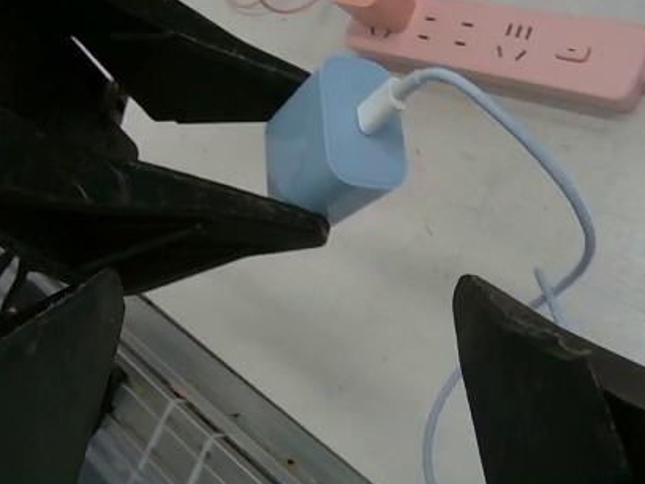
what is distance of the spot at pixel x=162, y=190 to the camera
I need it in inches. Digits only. 6.8
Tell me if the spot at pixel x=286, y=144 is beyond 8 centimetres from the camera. Yes
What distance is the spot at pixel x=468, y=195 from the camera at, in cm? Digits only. 39.5
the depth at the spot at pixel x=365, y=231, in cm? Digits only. 43.0
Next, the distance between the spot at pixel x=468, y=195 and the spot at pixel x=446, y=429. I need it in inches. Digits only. 5.7
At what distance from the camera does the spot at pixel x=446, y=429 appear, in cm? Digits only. 36.9
